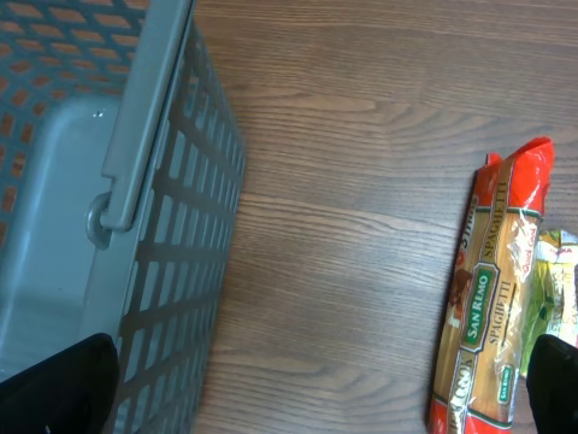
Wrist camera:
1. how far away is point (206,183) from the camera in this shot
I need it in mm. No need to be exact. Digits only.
287
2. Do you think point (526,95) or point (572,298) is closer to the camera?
point (572,298)
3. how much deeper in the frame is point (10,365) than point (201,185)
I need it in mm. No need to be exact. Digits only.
155
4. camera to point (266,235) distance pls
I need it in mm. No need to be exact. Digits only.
423
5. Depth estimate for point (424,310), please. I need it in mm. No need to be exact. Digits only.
386
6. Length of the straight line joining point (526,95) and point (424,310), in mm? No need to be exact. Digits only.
253
